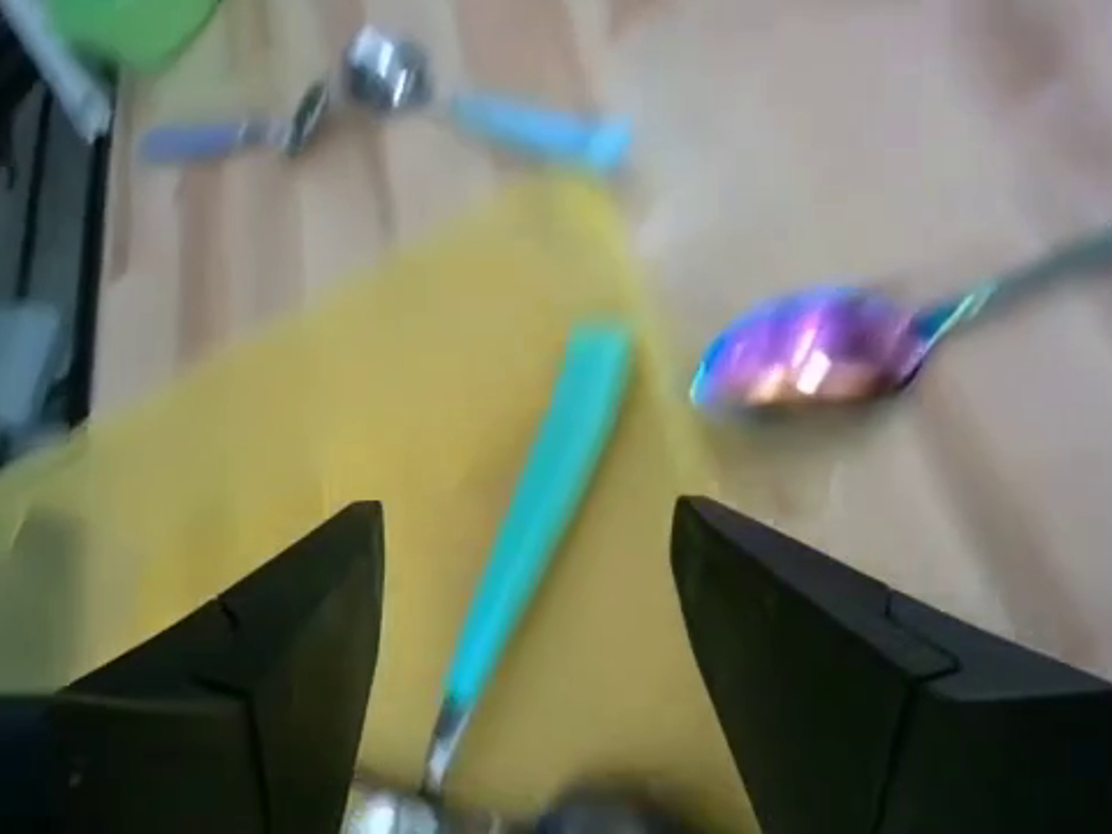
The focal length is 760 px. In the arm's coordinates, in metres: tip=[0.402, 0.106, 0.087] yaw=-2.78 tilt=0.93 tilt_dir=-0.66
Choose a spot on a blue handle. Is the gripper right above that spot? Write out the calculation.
Blue handle: pixel (587, 397)
Going straight down, the gripper lands at: (745, 615)
Gap right in the image ≈ -0.032 m
Gap up in the image ≈ 0.061 m
Image right, in the arm's axes = (cos(yaw), sin(yaw)) = (cos(-2.78), sin(-2.78)) = (-0.935, -0.354)
Image up, in the arm's axes = (-sin(yaw), cos(yaw)) = (0.354, -0.935)
Move = gap right × image right + gap up × image up = -0.032 × (-0.935, -0.354) + 0.061 × (0.354, -0.935) = (0.052, -0.046) m
Goal = tip + move = (0.402, 0.106) + (0.052, -0.046) = (0.454, 0.060) m
Length of the move = √(0.052² + (-0.046)²) = 0.069 m
Lined up (within 0.02 m)? 0.069 ≥ 0.02, so no
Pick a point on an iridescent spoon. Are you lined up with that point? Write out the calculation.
Iridescent spoon: pixel (830, 346)
Going straight down, the gripper lands at: (745, 615)
Gap right in the image ≈ 0.031 m
Gap up in the image ≈ 0.058 m
Image right, in the arm's axes = (cos(yaw), sin(yaw)) = (cos(-2.78), sin(-2.78)) = (-0.935, -0.354)
Image up, in the arm's axes = (-sin(yaw), cos(yaw)) = (0.354, -0.935)
Move = gap right × image right + gap up × image up = 0.031 × (-0.935, -0.354) + 0.058 × (0.354, -0.935) = (-0.008, -0.065) m
Goal = tip + move = (0.402, 0.106) + (-0.008, -0.065) = (0.394, 0.041) m
Length of the move = √((-0.008)² + (-0.065)²) = 0.065 m
Lined up (within 0.02 m)? 0.065 ≥ 0.02, so no
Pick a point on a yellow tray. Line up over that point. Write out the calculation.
Yellow tray: pixel (376, 404)
Going straight down, the gripper lands at: (745, 615)
Gap right in the image ≈ -0.116 m
Gap up in the image ≈ 0.080 m
Image right, in the arm's axes = (cos(yaw), sin(yaw)) = (cos(-2.78), sin(-2.78)) = (-0.935, -0.354)
Image up, in the arm's axes = (-sin(yaw), cos(yaw)) = (0.354, -0.935)
Move = gap right × image right + gap up × image up = -0.116 × (-0.935, -0.354) + 0.080 × (0.354, -0.935) = (0.137, -0.034) m
Goal = tip + move = (0.402, 0.106) + (0.137, -0.034) = (0.539, 0.072) m
Length of the move = √(0.137² + (-0.034)²) = 0.141 m
Already lined up (within 0.02 m)? 0.141 ≥ 0.02, so no
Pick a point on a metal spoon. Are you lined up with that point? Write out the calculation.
Metal spoon: pixel (388, 66)
Going straight down, the gripper lands at: (745, 615)
Gap right in the image ≈ -0.106 m
Gap up in the image ≈ 0.222 m
Image right, in the arm's axes = (cos(yaw), sin(yaw)) = (cos(-2.78), sin(-2.78)) = (-0.935, -0.354)
Image up, in the arm's axes = (-sin(yaw), cos(yaw)) = (0.354, -0.935)
Move = gap right × image right + gap up × image up = -0.106 × (-0.935, -0.354) + 0.222 × (0.354, -0.935) = (0.178, -0.170) m
Goal = tip + move = (0.402, 0.106) + (0.178, -0.170) = (0.580, -0.064) m
Length of the move = √(0.178² + (-0.170)²) = 0.246 m
Lined up (within 0.02 m)? 0.246 ≥ 0.02, so no
